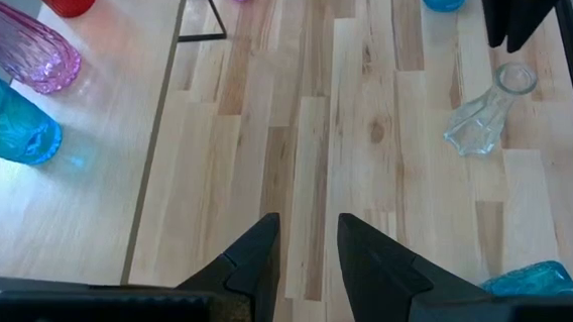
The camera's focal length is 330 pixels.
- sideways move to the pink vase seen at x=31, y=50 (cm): 27.2 to the left
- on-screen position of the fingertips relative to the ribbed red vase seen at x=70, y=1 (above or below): below
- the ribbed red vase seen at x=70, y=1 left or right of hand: left
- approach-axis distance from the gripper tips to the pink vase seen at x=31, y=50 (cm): 26.0
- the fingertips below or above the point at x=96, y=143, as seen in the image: below
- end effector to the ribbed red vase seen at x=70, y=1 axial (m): 0.339
